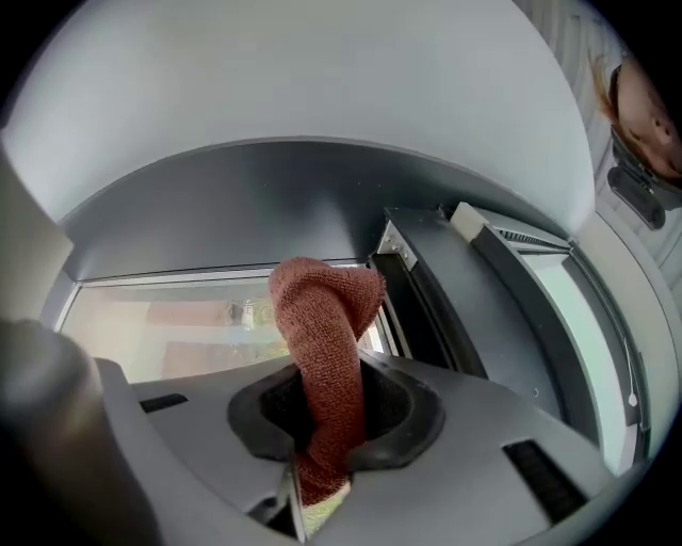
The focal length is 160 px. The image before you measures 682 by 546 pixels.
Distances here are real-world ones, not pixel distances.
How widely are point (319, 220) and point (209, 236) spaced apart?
10.8 centimetres

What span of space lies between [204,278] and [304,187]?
0.157 m

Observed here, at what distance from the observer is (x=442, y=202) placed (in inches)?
5.71

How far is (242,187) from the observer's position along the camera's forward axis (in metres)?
0.107

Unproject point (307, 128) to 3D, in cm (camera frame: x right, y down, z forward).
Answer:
(-2.2, -9.3, 8.4)

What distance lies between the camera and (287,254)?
16.3 cm

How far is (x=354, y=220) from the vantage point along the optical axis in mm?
149

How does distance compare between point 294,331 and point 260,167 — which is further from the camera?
point 260,167

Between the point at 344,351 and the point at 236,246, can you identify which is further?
the point at 236,246

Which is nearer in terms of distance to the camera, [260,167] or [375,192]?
[260,167]

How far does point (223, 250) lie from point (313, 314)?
0.426 ft

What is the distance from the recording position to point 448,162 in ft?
0.380

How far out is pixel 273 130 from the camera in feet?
0.265

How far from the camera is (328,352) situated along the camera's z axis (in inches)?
2.95

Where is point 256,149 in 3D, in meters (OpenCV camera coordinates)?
(-0.059, -0.085, 0.091)

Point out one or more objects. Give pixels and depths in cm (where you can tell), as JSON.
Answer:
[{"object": "glass", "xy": [169, 325]}, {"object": "cloth", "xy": [322, 320], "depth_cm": 7.8}]

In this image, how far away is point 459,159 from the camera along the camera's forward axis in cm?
11.5

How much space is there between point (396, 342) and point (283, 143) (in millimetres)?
171
